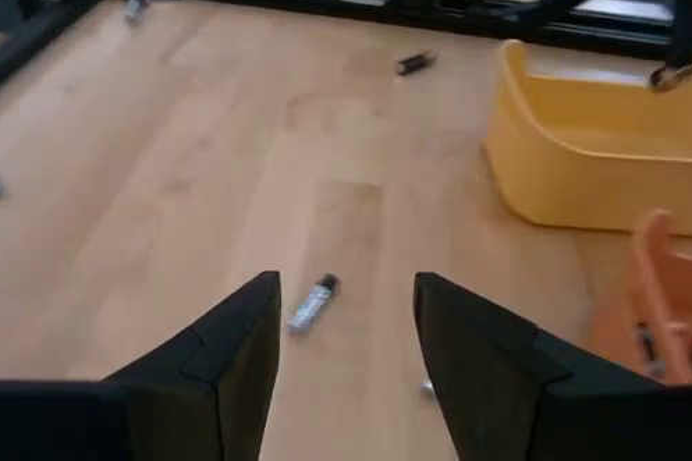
How far left or right, up or down, and forward or back must the fingertips move to reach the silvery cylindrical battery at x=307, y=314?
A) 1 centimetre to the left, 9 centimetres up and 13 centimetres forward
B) 1 centimetre to the left, 9 centimetres down and 13 centimetres forward
Answer: B
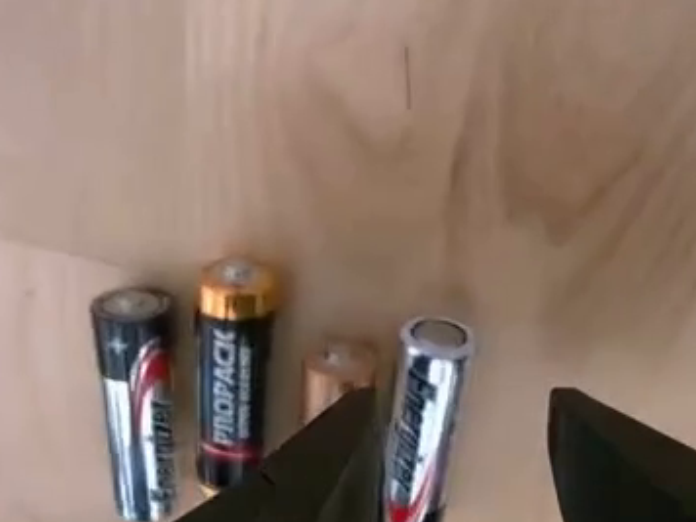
How far left or right, up or down, and forward or back must the fingertips move to reach the black Energizer battery at x=133, y=313?
A) 6 centimetres to the right, 2 centimetres up and 1 centimetre forward
B) 6 centimetres to the left, 2 centimetres up and 1 centimetre forward
Answer: B
